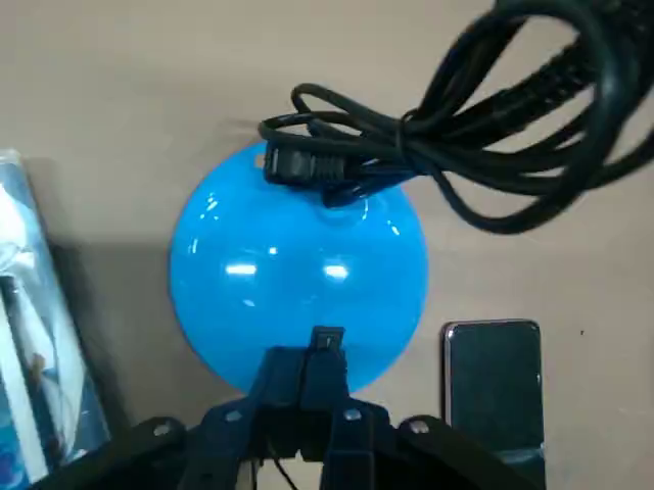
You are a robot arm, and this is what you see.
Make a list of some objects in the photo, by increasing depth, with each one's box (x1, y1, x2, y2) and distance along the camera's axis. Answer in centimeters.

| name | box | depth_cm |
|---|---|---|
| clear plastic package | [0, 149, 109, 490] | 16.1 |
| blue round plate | [170, 144, 428, 392] | 19.3 |
| black smartphone | [442, 320, 546, 489] | 24.6 |

